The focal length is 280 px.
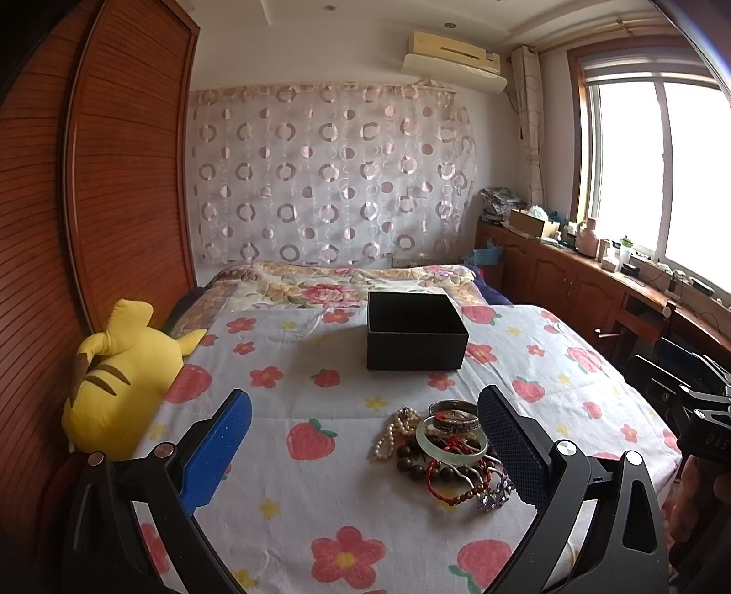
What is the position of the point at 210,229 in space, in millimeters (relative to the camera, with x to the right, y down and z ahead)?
(-1240, -655, 1944)

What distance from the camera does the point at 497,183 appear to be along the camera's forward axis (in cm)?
211.4

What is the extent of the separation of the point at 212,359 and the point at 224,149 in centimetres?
205.3

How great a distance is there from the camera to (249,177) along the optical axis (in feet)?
6.020

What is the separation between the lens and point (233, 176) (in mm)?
1802

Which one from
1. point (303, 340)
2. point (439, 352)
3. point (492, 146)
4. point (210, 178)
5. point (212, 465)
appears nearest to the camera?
point (212, 465)

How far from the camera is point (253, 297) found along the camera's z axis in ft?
3.715

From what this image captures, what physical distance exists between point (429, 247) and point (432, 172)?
2.080ft

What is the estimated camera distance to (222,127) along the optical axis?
1609 mm

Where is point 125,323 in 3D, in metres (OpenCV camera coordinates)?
(-0.527, 0.027, 0.452)

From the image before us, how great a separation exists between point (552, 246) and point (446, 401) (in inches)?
66.09

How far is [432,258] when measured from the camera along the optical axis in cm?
231.1

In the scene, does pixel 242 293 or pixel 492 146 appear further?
pixel 492 146

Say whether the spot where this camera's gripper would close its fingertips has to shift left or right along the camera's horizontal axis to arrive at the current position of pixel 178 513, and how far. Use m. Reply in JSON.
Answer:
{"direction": "left", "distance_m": 0.042}

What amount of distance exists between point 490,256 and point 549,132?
1.230 m

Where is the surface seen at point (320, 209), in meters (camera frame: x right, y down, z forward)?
(-0.339, -0.776, 2.041)

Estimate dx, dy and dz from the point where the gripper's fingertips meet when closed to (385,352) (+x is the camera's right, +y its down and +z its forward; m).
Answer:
(0.025, 0.016, 0.213)

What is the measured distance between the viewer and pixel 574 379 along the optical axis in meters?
0.327

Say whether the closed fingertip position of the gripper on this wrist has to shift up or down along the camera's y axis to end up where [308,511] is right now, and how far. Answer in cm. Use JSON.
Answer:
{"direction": "down", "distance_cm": 12.8}

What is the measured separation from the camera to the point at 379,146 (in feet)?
6.174

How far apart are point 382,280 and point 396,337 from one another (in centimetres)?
110.8

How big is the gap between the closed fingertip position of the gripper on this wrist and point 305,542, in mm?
151

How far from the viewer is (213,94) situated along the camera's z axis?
4.783ft

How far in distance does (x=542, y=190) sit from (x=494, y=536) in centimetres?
241.6

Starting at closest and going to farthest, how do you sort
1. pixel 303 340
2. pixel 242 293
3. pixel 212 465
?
pixel 212 465
pixel 303 340
pixel 242 293

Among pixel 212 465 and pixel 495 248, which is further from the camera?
pixel 495 248

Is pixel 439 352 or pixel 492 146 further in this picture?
pixel 492 146
